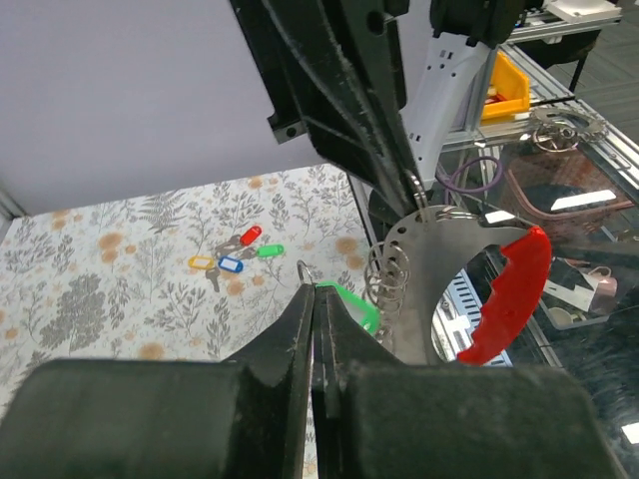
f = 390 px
* **depth to the point at x=146, y=29 (inches):** 25.4
* **depth to the point at x=95, y=263 (inches):** 27.9
* **depth to the point at x=552, y=110 (inches):** 35.3
* **depth to the point at x=62, y=244 (inches):** 29.4
* **depth to the point at x=25, y=210 (inches):** 33.8
* **depth to the point at x=322, y=20 (inches):** 6.2
* **the point at x=419, y=72 depth value (inches):** 30.6
